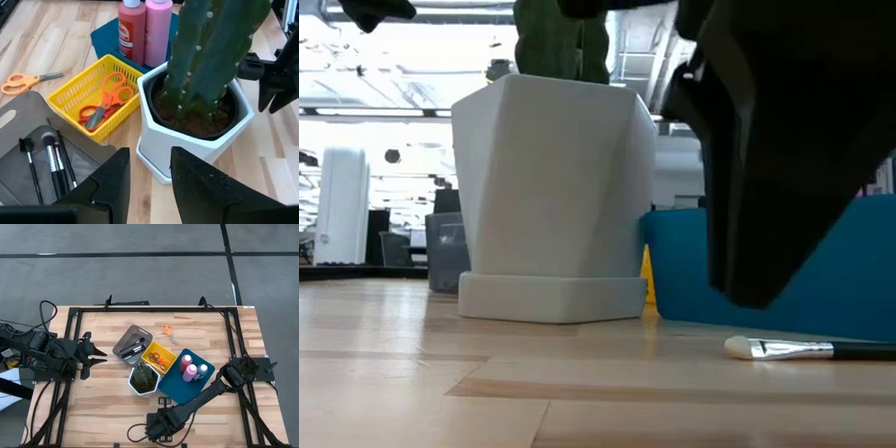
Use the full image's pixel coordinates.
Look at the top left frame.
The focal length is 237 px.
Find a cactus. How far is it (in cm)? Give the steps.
Position in the image: (217, 43)
Edge pixels: (178, 25), (243, 55)
Apparent size = √((243 - 178)² + (55 - 25)²) = 72 px
Actual size ≈ 6.3 cm
Distance = focal length × actual size / apparent size = 237 × 6.3 / 72 = 20.7 cm
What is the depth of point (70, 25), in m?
0.613
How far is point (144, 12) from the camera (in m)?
0.407
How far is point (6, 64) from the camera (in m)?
0.527
